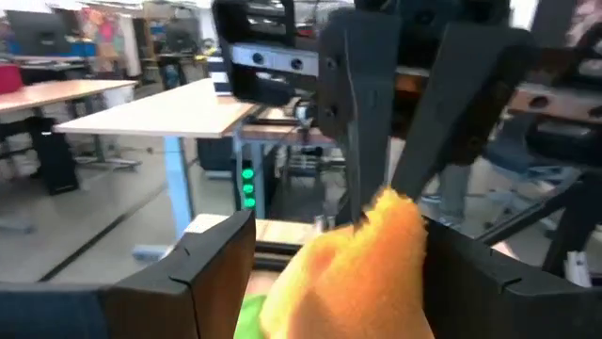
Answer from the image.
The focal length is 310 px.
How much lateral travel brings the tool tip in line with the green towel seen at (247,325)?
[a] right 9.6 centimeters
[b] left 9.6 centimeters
b
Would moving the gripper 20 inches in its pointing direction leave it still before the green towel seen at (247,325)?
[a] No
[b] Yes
a
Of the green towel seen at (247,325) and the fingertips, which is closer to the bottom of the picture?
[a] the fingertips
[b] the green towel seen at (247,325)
b
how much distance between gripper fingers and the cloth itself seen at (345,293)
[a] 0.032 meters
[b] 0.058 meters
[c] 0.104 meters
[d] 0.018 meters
a
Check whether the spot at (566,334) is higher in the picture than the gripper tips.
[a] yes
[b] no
b
